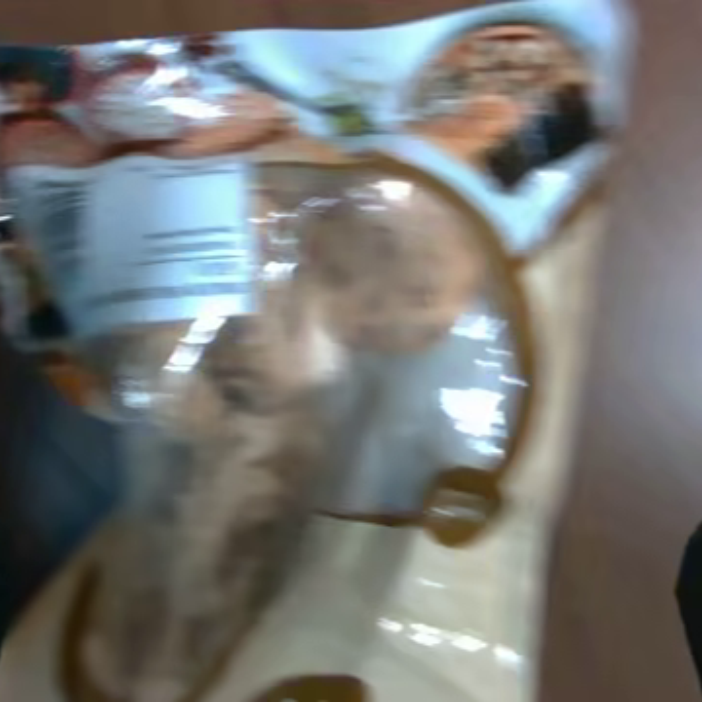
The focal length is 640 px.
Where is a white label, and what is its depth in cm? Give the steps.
Position in the image: (137, 221)
Opposite edges: (37, 253), (249, 231)
Span in the image = √((249 - 37)² + (253 - 231)²) = 213 px
Actual span ≈ 4.5 cm
Depth = focal length · actual span / span in the image = 640 · 4.5 / 213 = 13.5 cm
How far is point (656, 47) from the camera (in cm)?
15.3
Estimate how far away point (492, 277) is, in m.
0.146
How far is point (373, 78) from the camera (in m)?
0.133
